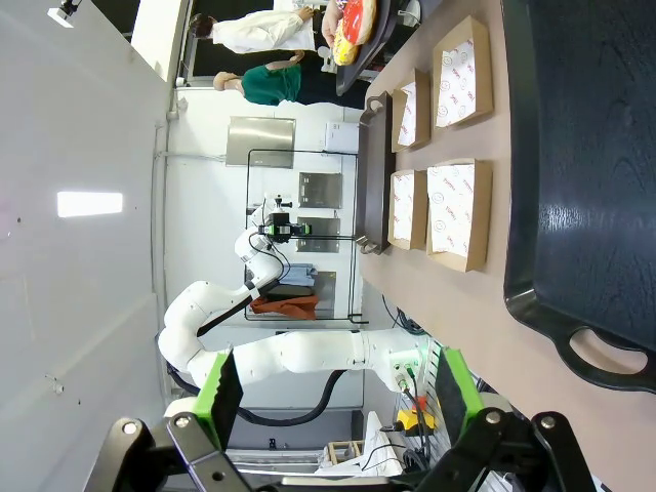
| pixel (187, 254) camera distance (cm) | 412.7 |
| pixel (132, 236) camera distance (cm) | 323.5 |
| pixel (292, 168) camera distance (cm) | 418.6 |
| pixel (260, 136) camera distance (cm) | 410.5 |
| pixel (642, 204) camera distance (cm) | 20.4 |
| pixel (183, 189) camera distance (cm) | 405.5 |
